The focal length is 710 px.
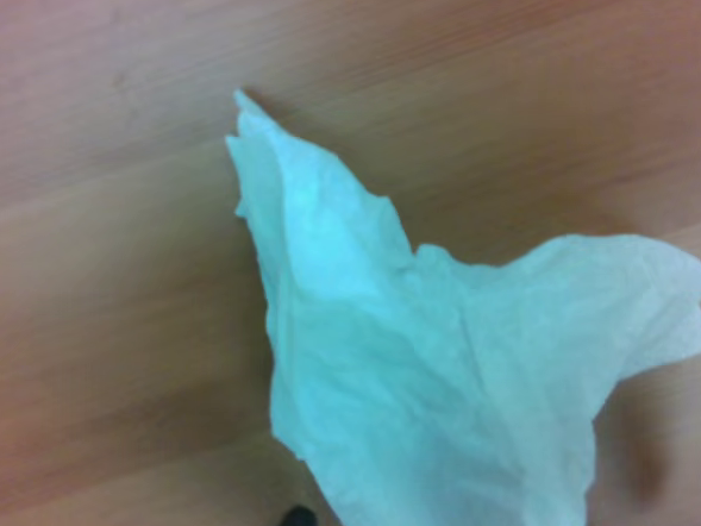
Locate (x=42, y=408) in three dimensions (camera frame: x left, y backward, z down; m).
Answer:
(0.056, -0.129, 0.026)

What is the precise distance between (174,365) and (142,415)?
11 millimetres

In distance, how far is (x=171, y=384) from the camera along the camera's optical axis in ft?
0.427

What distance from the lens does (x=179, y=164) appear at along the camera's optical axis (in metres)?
0.122

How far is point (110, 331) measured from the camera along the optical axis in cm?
12.7

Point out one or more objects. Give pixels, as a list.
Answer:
- tissue (433, 401)

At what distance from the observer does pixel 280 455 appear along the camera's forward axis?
135 mm

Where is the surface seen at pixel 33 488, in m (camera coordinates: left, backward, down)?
(0.059, -0.132, 0.042)

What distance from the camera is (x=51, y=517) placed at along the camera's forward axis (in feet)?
0.439

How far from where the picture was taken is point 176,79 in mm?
119

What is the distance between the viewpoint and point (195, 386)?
0.130m

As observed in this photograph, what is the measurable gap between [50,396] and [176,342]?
0.025 meters

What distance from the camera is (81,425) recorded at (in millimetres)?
130
